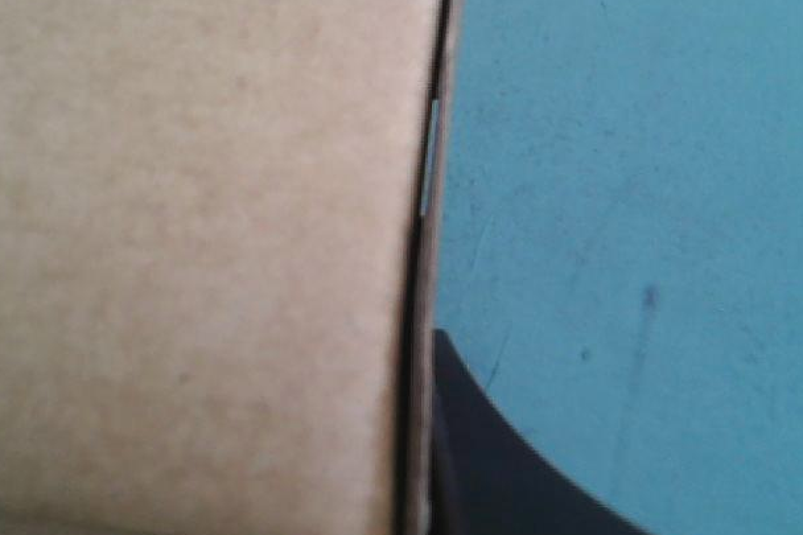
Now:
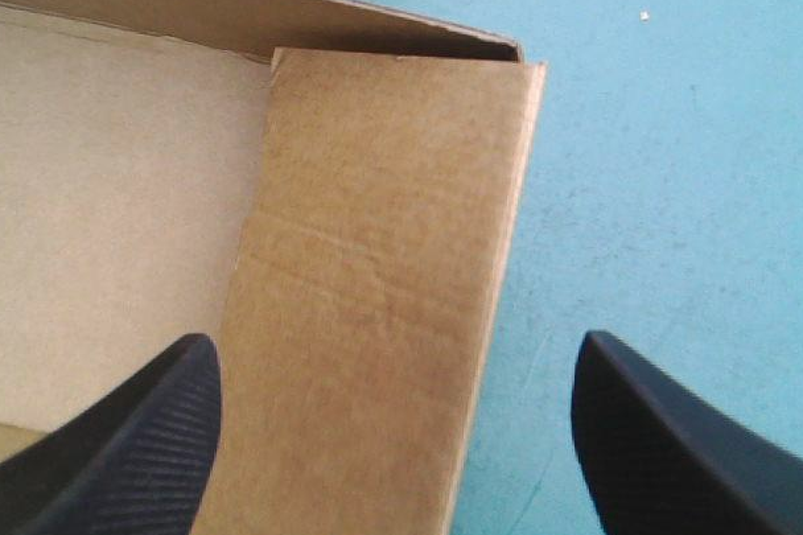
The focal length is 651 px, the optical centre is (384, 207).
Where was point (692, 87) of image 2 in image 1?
[602, 4]
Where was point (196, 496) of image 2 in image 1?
on the gripper
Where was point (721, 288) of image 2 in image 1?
[655, 168]
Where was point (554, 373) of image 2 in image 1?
[501, 255]
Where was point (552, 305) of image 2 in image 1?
[494, 192]
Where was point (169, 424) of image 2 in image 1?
on the gripper
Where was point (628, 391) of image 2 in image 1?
on the gripper
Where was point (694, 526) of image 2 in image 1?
on the gripper
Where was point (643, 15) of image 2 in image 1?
out of view
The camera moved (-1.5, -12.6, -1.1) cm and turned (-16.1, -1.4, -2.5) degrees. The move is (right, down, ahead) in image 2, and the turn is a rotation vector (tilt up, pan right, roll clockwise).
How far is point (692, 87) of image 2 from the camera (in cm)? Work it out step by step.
Match in image 1: (602, 4)
Lens distortion: small
Corrected for the turn = (602, 4) rotated by (16.1, 1.4, 2.5) degrees = (667, -213)
Disparity in y = -213 - 87 = -300 px
Pixels from centre = -213 - 207 = -420 px
Depth = (focal length · move down - pixels from centre · move ahead) / disparity = (651 · (-12.6) - (-420) · (-1.1)) / (-300) = (-8202.6 - 462) / (-300) = -8664.6 / (-300) = 28.9 cm
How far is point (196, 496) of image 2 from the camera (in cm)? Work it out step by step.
Match in image 1: it moves with the camera, so can't triangulate
Depth by eye ≈ 11.0 cm
